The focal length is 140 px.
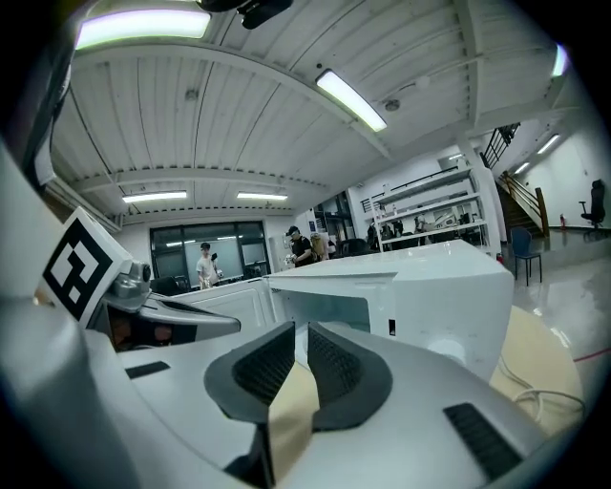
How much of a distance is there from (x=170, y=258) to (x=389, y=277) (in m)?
5.029

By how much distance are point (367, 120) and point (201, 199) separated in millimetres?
3852

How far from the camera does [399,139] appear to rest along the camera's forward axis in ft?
7.015

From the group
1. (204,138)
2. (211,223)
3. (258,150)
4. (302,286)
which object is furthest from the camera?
(211,223)

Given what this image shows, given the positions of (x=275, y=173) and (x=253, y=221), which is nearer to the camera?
(x=275, y=173)

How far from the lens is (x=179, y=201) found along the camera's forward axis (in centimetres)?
285.2

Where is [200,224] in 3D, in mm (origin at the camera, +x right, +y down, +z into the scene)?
(-3136, -790, 3920)

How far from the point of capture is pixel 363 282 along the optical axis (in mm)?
167

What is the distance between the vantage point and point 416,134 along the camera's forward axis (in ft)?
6.302

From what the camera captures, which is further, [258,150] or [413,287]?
[258,150]

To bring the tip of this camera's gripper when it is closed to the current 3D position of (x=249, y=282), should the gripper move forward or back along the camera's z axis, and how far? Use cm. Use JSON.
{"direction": "forward", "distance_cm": 26.6}

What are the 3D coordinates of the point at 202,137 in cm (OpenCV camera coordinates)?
(-139.2, -159.0, 147.8)

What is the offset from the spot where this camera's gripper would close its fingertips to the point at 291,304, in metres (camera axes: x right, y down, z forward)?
(-0.026, 0.115, 0.329)

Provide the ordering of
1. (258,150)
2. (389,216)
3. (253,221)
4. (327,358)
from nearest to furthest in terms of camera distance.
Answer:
(327,358) → (258,150) → (389,216) → (253,221)

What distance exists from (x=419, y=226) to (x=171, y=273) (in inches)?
245.13

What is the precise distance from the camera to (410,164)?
313.3 cm

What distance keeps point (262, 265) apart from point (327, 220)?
2747mm

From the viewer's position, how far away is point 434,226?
2.129 meters

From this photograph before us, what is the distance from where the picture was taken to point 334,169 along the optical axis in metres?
3.167

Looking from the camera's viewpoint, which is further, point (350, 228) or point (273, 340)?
point (350, 228)

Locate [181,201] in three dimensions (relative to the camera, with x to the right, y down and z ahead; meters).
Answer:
(-3.009, -1.236, 2.902)

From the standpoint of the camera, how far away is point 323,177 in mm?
3489

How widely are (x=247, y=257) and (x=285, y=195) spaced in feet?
7.814

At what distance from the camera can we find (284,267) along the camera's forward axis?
15.031 ft

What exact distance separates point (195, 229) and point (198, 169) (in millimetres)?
2378

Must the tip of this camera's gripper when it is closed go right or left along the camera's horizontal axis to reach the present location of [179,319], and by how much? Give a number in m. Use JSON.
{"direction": "left", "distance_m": 0.094}

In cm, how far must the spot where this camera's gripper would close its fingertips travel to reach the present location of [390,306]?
11.2
